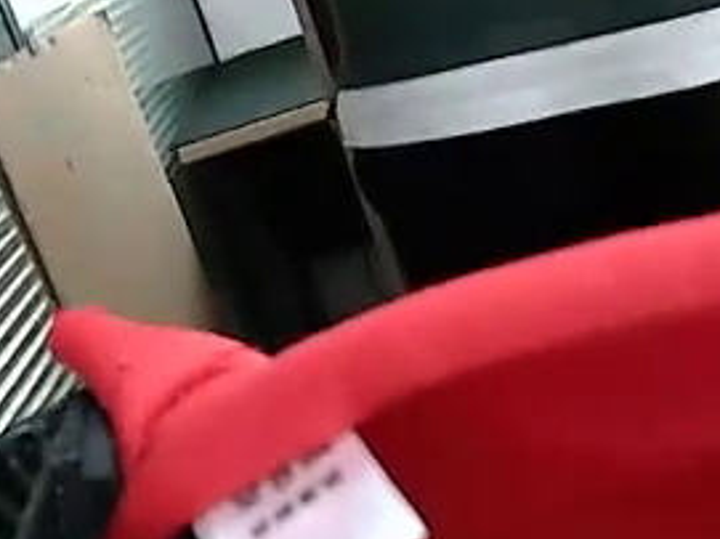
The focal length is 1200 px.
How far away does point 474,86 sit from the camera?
2.924 feet

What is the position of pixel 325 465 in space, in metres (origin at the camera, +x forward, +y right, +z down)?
(0.114, -0.003, 0.018)

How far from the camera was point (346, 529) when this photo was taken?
0.10 metres

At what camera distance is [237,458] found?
11.4 cm

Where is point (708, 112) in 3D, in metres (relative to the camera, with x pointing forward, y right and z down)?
(0.889, 0.243, -0.111)

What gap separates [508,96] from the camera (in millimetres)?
889

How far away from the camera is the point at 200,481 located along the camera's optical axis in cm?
11.3

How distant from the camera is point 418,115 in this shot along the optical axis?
2.997 ft

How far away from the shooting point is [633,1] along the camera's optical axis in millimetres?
862

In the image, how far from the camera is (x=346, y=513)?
106 millimetres

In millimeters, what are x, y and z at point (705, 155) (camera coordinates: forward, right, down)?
(905, 245, -83)

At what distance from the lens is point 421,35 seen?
89.0 cm
